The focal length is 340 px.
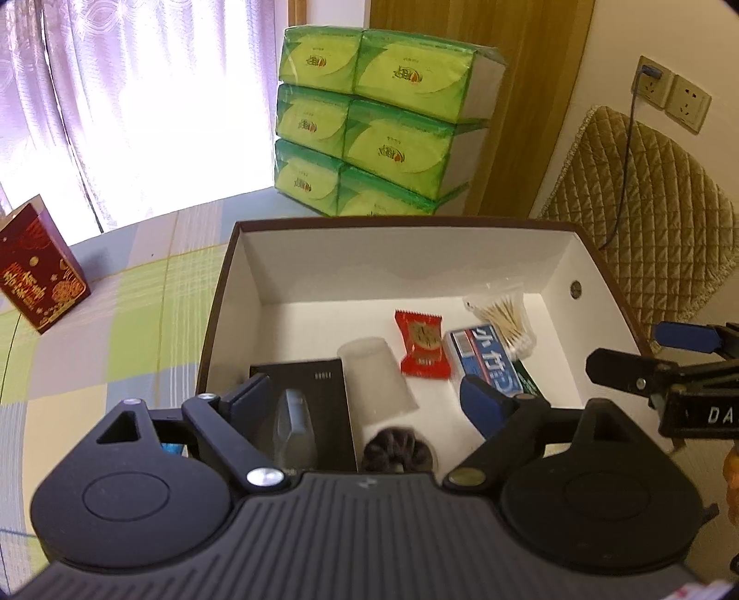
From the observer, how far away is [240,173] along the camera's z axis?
1.239 m

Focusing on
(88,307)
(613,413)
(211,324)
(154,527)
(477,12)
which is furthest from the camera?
(477,12)

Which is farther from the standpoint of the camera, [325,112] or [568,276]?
[325,112]

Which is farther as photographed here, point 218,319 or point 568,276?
point 568,276

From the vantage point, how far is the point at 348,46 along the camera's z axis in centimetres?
30.6

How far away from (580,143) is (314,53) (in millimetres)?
543

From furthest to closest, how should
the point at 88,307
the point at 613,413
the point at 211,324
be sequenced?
the point at 88,307
the point at 211,324
the point at 613,413

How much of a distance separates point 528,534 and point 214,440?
0.070m

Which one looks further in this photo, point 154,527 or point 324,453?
point 324,453

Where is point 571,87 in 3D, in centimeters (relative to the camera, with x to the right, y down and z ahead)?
(44.4, -46.0, 55.8)

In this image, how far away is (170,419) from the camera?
84 millimetres

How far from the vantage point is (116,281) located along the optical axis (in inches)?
14.66

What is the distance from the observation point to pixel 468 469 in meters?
0.063

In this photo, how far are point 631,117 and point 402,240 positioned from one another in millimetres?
472

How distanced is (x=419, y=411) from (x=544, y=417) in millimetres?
226

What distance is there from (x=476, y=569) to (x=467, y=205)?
0.754 metres

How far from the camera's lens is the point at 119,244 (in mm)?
416

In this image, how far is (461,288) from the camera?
370 millimetres

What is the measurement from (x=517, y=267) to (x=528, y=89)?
1.470 ft

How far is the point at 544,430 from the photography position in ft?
0.275

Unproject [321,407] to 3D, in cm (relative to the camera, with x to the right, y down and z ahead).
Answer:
(-3.6, 8.4, 25.2)

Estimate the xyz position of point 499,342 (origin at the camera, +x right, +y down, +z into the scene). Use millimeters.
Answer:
(124, 43, 313)

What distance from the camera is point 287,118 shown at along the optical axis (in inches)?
16.08
